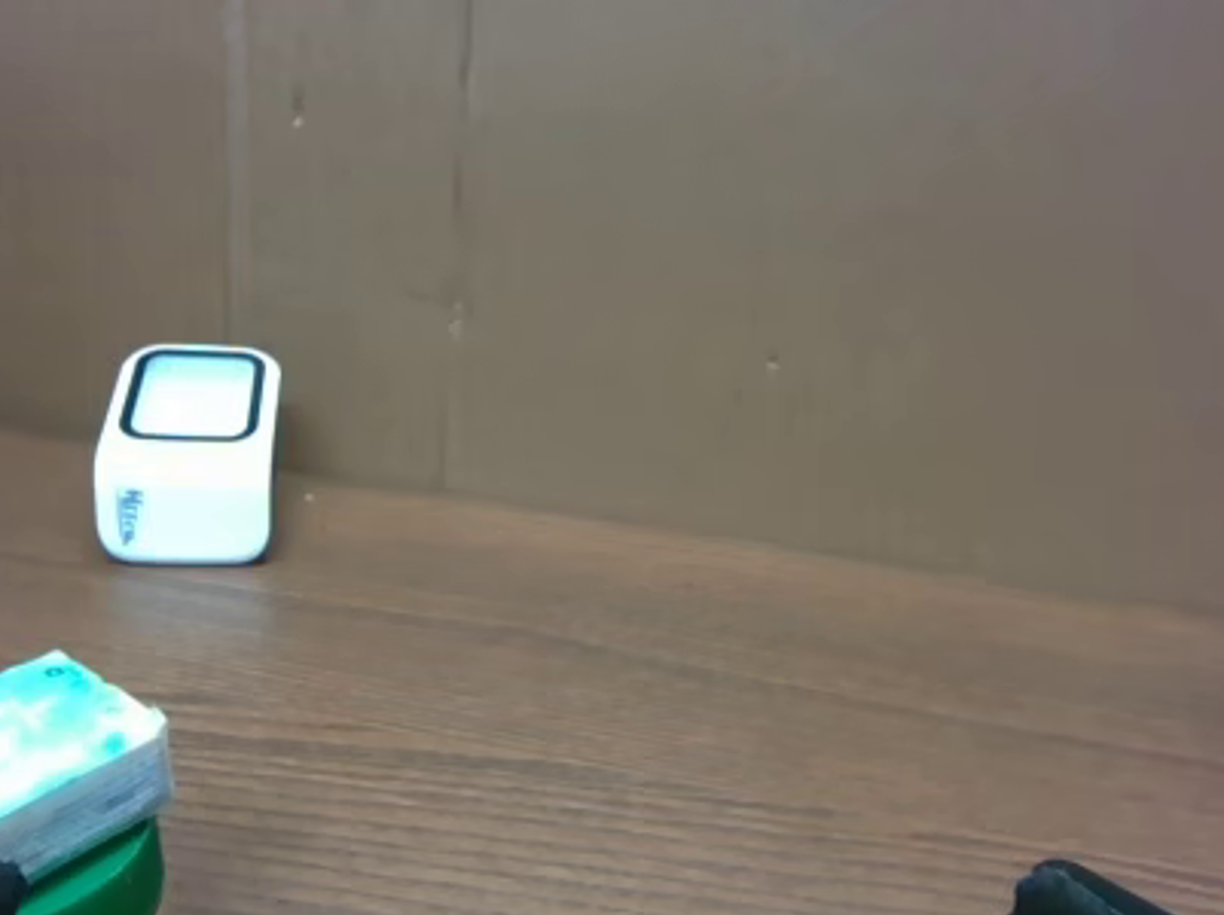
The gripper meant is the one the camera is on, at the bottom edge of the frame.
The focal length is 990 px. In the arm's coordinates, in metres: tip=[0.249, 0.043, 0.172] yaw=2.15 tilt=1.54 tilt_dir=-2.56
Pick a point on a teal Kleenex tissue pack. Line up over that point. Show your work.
Teal Kleenex tissue pack: pixel (13, 773)
Where the gripper would land: below the image
Gap right in the image: about -0.108 m
Gap up in the image: about 0.099 m
Image right, in the arm's axes = (cos(yaw), sin(yaw)) = (cos(2.15), sin(2.15)) = (-0.547, 0.837)
Image up, in the arm's axes = (-sin(yaw), cos(yaw)) = (-0.837, -0.547)
Move = gap right * image right + gap up * image up = -0.108 * (-0.547, 0.837) + 0.099 * (-0.837, -0.547) = (-0.024, -0.145) m
Goal = tip + move = (0.249, 0.043) + (-0.024, -0.145) = (0.225, -0.102) m
Length of the move = sqrt((-0.024)^2 + (-0.145)^2) = 0.147 m
Lined up to begin with (within 0.02 m)? 0.147 >= 0.02, so no
